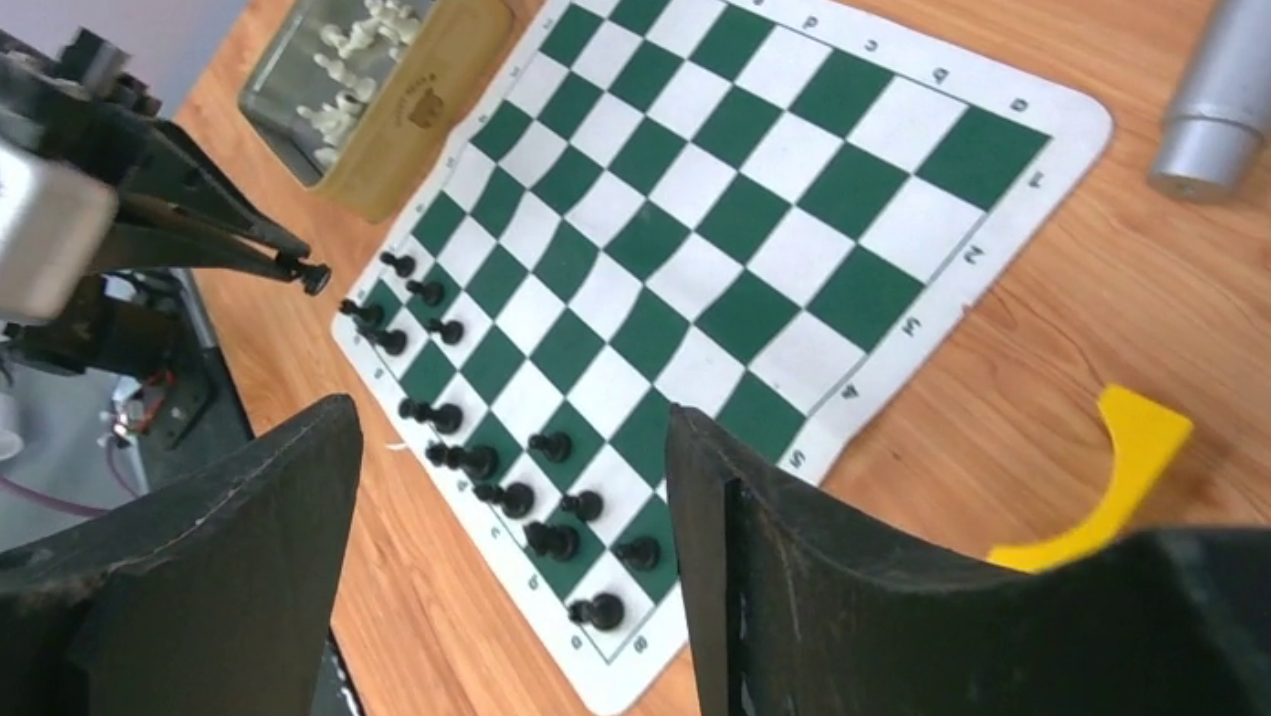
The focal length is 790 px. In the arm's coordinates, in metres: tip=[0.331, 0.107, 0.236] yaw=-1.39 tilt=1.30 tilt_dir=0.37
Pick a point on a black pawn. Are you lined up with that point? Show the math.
Black pawn: at (636, 554)
Where the gripper would land if lowered straight down: (836, 527)
Gap right in the image: about -0.090 m
Gap up in the image: about -0.006 m
Image right, in the arm's axes = (cos(yaw), sin(yaw)) = (cos(-1.39), sin(-1.39)) = (0.180, -0.984)
Image up, in the arm's axes = (-sin(yaw), cos(yaw)) = (0.984, 0.180)
Move = gap right * image right + gap up * image up = -0.090 * (0.180, -0.984) + (-0.006) * (0.984, 0.180) = (-0.022, 0.087) m
New position = tip + move = (0.331, 0.107) + (-0.022, 0.087) = (0.309, 0.194) m
Distance to move = sqrt((-0.022)^2 + 0.087^2) = 0.090 m
Lined up (within 0.02 m)? 0.090 >= 0.02, so no
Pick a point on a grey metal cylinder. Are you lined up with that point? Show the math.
Grey metal cylinder: at (1244, 72)
Where the gripper would land if lowered straight down: (836, 527)
Gap right in the image: about 0.160 m
Gap up in the image: about 0.131 m
Image right, in the arm's axes = (cos(yaw), sin(yaw)) = (cos(-1.39), sin(-1.39)) = (0.180, -0.984)
Image up, in the arm's axes = (-sin(yaw), cos(yaw)) = (0.984, 0.180)
Move = gap right * image right + gap up * image up = 0.160 * (0.180, -0.984) + 0.131 * (0.984, 0.180) = (0.158, -0.134) m
New position = tip + move = (0.331, 0.107) + (0.158, -0.134) = (0.489, -0.027) m
Distance to move = sqrt(0.158^2 + (-0.134)^2) = 0.207 m
Lined up (within 0.02 m)? 0.207 >= 0.02, so no
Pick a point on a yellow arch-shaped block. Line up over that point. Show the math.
Yellow arch-shaped block: at (1147, 428)
Where the gripper would land if lowered straight down: (836, 527)
Gap right in the image: about 0.109 m
Gap up in the image: about 0.021 m
Image right, in the arm's axes = (cos(yaw), sin(yaw)) = (cos(-1.39), sin(-1.39)) = (0.180, -0.984)
Image up, in the arm's axes = (-sin(yaw), cos(yaw)) = (0.984, 0.180)
Move = gap right * image right + gap up * image up = 0.109 * (0.180, -0.984) + 0.021 * (0.984, 0.180) = (0.040, -0.103) m
New position = tip + move = (0.331, 0.107) + (0.040, -0.103) = (0.371, 0.004) m
Distance to move = sqrt(0.040^2 + (-0.103)^2) = 0.110 m
Lined up to begin with (within 0.02 m)? 0.110 >= 0.02, so no
